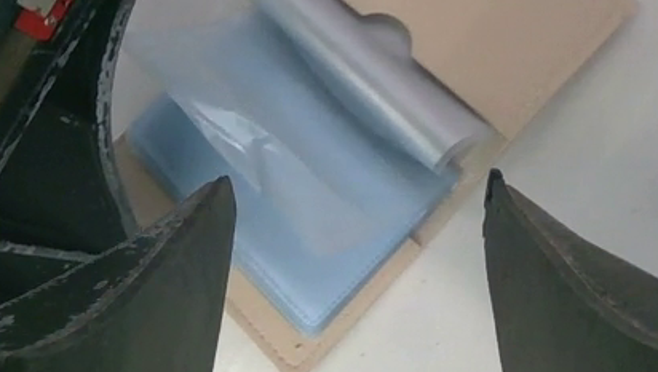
[request] camera to the spot at pixel (x=580, y=329) distance pls
[1] 0.085m
[2] 0.057m
[3] 0.127m
[reply] [1]
[request] At what distance from the camera does the spot at pixel (x=566, y=337) appear?
[1] 0.091m
[2] 0.140m
[3] 0.330m
[4] 0.215m
[reply] [1]
[request] What distance separates the spot at pixel (x=317, y=80) from the camera?
[1] 0.165m
[2] 0.333m
[3] 0.116m
[4] 0.234m
[reply] [4]
[request] Work out how far the spot at pixel (x=486, y=331) is from the camera's viewpoint.
[1] 0.409m
[2] 0.106m
[3] 0.208m
[reply] [3]
[request] Range to the spot at pixel (x=583, y=32)?
[1] 0.052m
[2] 0.026m
[3] 0.104m
[4] 0.209m
[reply] [4]
[request] What's the depth of the spot at pixel (x=104, y=217) in this frame?
[1] 0.088m
[2] 0.924m
[3] 0.422m
[4] 0.192m
[reply] [4]
[request] Compute the depth of the spot at pixel (x=77, y=211) in camera coordinates.
[1] 0.086m
[2] 0.408m
[3] 0.187m
[reply] [3]
